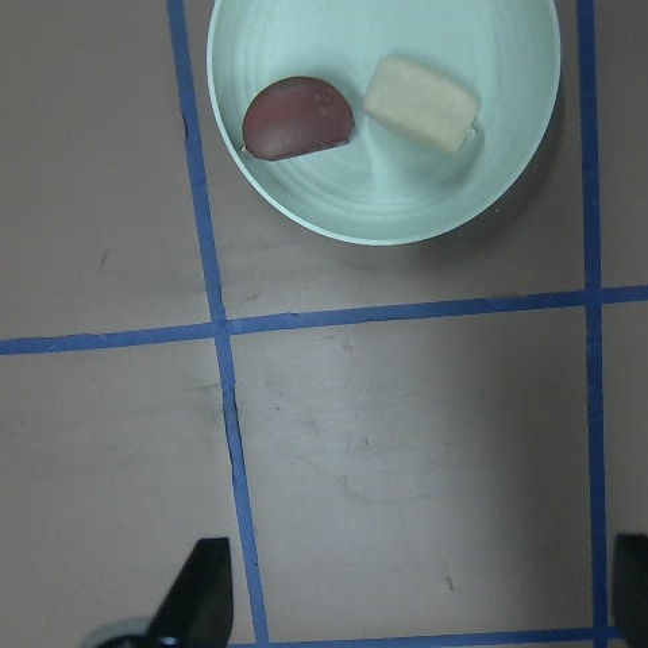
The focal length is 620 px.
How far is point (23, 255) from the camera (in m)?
0.407
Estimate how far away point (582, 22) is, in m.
0.365
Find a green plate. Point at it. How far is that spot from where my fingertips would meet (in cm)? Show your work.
Where the fingertips would meet: at (417, 550), depth ≈ 16.0 cm
Green plate: at (380, 189), depth ≈ 38.5 cm
Forward = object depth - fingertip depth = 38.5 - 16.0 = 22.5 cm
Right of the fingertips ≈ -0.7 cm
Down from the fingertips ≈ -14.1 cm
Straight-line distance = √(forward² + right² + down²) = √(22.5² + (-0.7)² + (-14.1)²) = 26.6 cm
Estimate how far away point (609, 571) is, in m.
0.431
